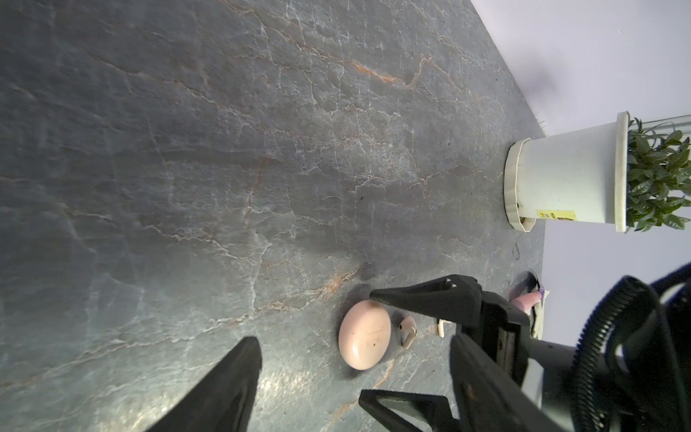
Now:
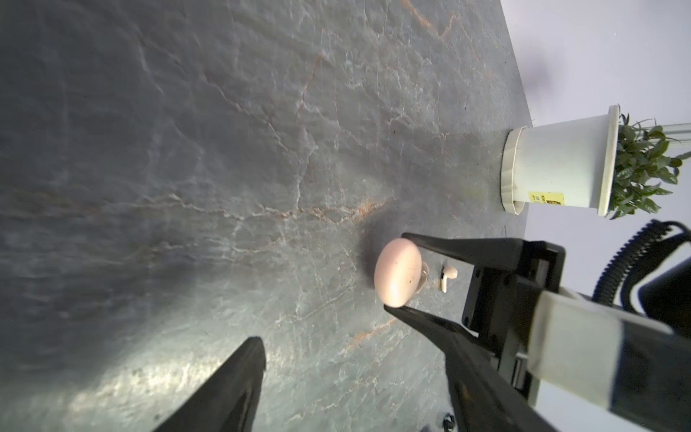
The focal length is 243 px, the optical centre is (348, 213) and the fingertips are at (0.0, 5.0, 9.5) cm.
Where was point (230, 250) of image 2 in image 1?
[182, 371]
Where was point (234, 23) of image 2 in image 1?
[166, 163]
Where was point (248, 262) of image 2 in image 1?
[203, 377]
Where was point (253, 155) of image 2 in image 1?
[199, 275]
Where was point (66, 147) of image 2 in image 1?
[3, 334]
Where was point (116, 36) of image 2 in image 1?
[44, 219]
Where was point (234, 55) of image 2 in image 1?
[169, 192]
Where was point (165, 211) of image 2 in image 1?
[108, 357]
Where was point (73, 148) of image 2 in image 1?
[11, 332]
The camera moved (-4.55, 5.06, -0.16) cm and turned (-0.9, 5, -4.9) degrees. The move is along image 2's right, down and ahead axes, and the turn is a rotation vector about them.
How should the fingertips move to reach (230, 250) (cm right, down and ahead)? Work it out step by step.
Match in image 1: (182, 371)
Lens distortion: small
Without the rotation = (182, 371) rotated by (0.9, -5, 4.9) degrees = (137, 360)
Parallax in y = 360 - 250 = 110 px
Pixels from centre = 360 - 213 = 147 px
Depth = (focal length * move down - pixels from centre * move ahead) / parallax = (243 * 5.06 - 147 * (-0.16)) / 110 = (1229.58 - (-23.52)) / 110 = 1253.1 / 110 = 11.4 cm
Right of the camera = (x - centre x) * depth / focal length = (230 - 348) * 11.4 / 243 = -5.5 cm
Down from the camera = (y - centre y) * depth / focal length = (250 - 213) * 11.4 / 243 = 1.7 cm
From the fingertips = (right, down, depth) - fingertips = (-5.5, 1.7, 11.4) - (0.0, 5.0, 9.5) = (-5.5, -3.3, 1.9) cm
Between the fingers? no
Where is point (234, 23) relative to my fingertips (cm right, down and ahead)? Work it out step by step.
Match in image 1: (166, 163)
Lens distortion: small
Without the rotation = (166, 163) rotated by (0.9, -5, 4.9) degrees = (135, 138)
Parallax in y = 138 - 23 = 115 px
Pixels from centre = 138 - 213 = -75 px
Depth = (focal length * move down - pixels from centre * move ahead) / parallax = (243 * 5.06 - (-75) * (-0.16)) / 115 = (1229.58 - 12) / 115 = 1217.58 / 115 = 10.6 cm
Right of the camera: about -5.0 cm
Down from the camera: about -7.8 cm
From the fingertips = (right, down, depth) - fingertips = (-5.0, -7.8, 10.6) - (0.0, 5.0, 9.5) = (-5.0, -12.8, 1.1) cm
Between the fingers? no
